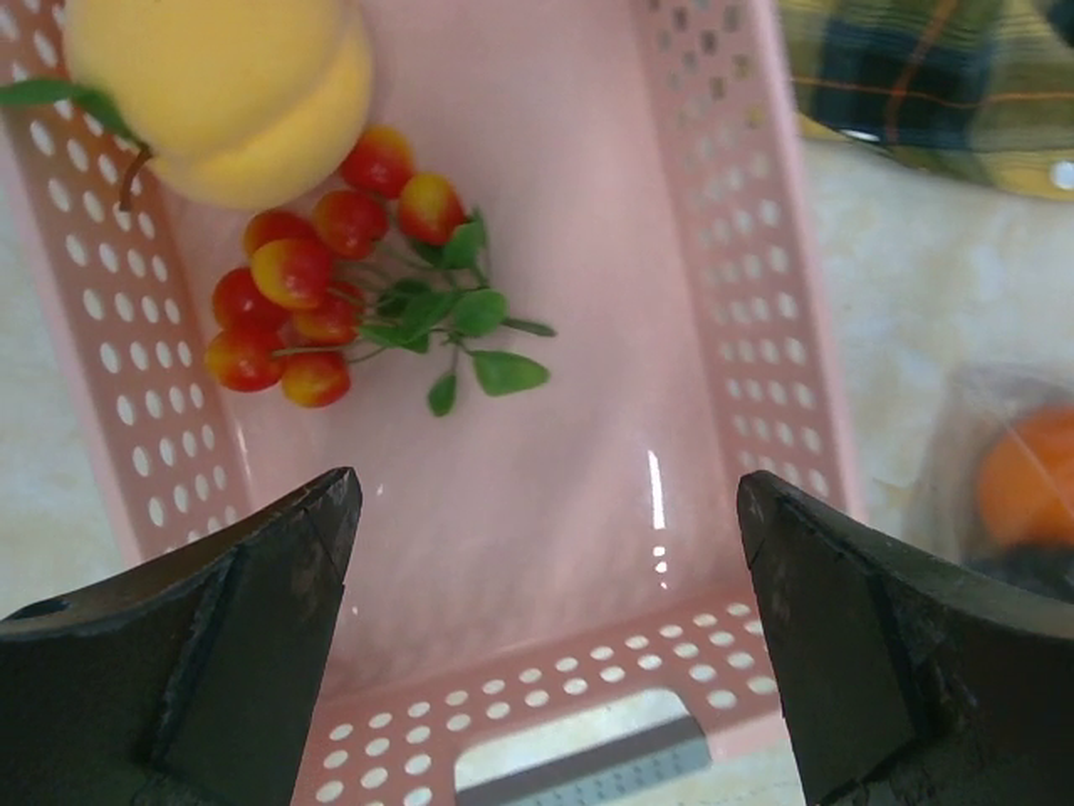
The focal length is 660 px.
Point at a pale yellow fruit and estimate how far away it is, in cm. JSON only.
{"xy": [235, 84], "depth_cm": 17.0}
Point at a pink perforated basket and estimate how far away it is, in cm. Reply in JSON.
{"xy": [571, 420], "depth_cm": 26.9}
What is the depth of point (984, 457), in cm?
30.0
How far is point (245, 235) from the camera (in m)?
0.231
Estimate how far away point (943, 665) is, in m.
0.073
